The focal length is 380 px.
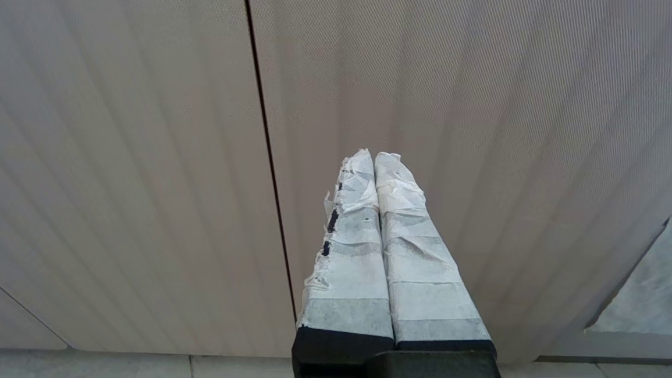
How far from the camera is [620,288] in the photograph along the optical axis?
50.0cm

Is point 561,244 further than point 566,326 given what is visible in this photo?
No

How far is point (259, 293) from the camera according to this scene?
1.598 ft

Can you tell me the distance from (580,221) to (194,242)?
1.328 ft

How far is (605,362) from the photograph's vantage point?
69.9 centimetres

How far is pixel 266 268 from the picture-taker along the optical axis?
0.444 m

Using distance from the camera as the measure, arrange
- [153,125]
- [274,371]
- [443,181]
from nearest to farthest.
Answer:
[153,125] → [443,181] → [274,371]

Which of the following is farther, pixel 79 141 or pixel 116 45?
pixel 79 141

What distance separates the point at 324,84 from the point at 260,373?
24.16 inches

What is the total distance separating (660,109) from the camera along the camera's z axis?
0.943ft

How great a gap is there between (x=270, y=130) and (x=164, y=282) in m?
0.280

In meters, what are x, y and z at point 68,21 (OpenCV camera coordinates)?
(-0.171, -0.107, 0.244)

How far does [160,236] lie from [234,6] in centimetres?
26.4

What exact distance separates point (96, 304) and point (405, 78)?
1.647 ft

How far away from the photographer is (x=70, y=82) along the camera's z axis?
10.82 inches

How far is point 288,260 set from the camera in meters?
0.434

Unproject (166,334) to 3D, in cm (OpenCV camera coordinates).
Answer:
(-26.1, 22.3, 58.5)

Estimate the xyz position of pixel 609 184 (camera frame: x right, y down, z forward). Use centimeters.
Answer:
(25.4, -0.4, 34.6)

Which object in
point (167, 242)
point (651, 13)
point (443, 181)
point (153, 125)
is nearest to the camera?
point (651, 13)

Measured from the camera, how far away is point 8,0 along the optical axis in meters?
0.236

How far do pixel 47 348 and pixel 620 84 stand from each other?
847mm

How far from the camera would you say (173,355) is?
0.704 meters
